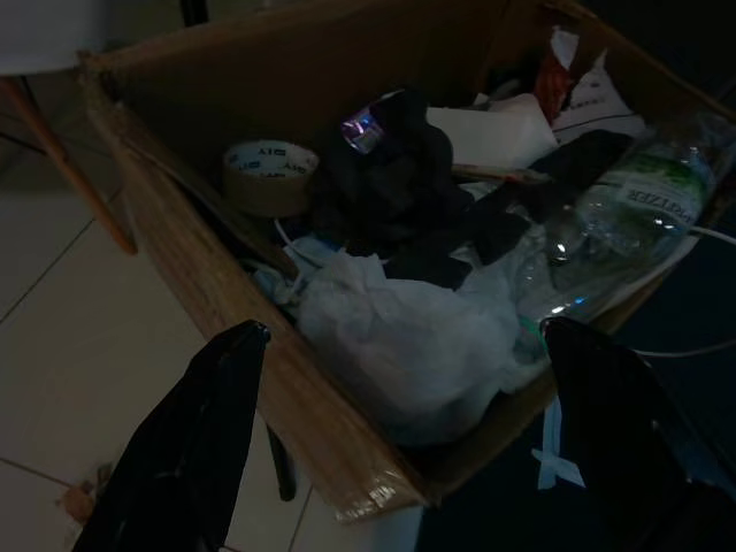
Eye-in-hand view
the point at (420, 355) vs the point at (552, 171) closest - the point at (420, 355)
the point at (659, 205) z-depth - 28.4 centimetres
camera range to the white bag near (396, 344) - 21.7 centimetres
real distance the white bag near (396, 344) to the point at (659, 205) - 19.2 centimetres
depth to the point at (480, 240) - 27.3 centimetres
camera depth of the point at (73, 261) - 81.2 centimetres
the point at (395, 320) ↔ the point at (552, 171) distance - 17.1 centimetres
